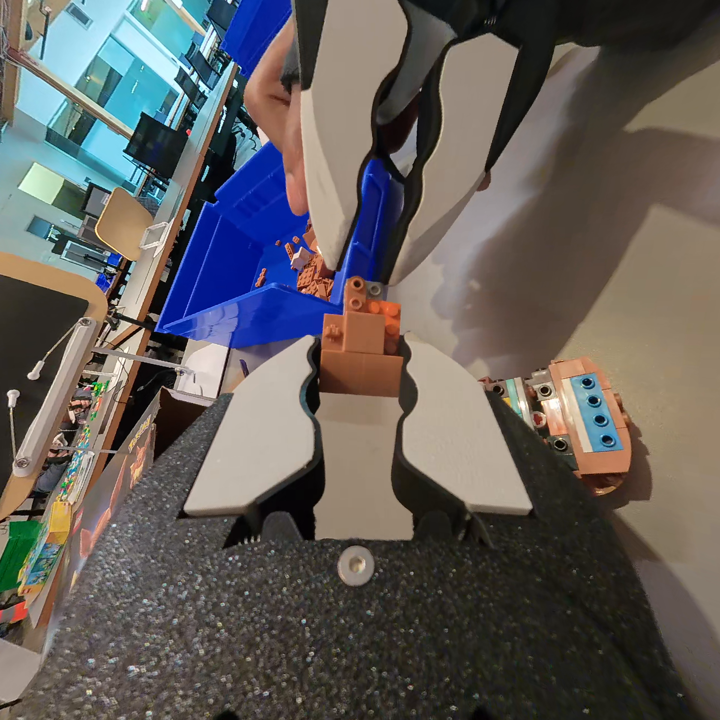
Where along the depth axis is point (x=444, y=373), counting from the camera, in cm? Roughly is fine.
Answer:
10 cm.
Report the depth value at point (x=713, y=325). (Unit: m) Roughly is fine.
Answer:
The camera is 0.14 m from point (x=713, y=325).
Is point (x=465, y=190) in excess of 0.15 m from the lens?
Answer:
no
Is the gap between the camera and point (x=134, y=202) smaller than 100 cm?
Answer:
no
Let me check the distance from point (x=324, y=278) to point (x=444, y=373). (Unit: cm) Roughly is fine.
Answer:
Looks like 27 cm.
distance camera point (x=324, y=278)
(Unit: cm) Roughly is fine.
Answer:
I'd estimate 34 cm.
